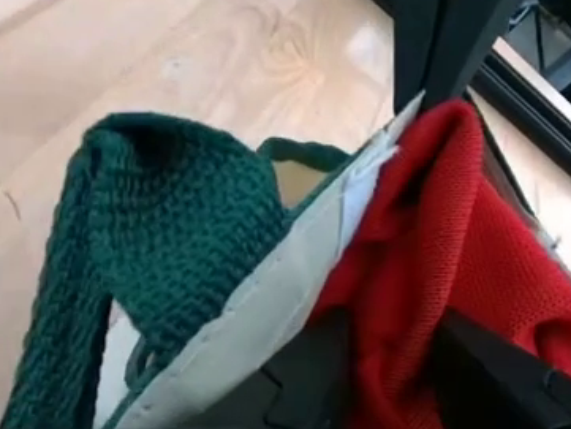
camera-nearest of the point at (552, 401) and the point at (296, 322) ... The point at (552, 401).
3D dist the point at (5, 79) to the point at (323, 222) ... 177 mm.
the point at (494, 368) camera range ... 72 mm.
the point at (5, 79) z distance from camera ... 212 mm.
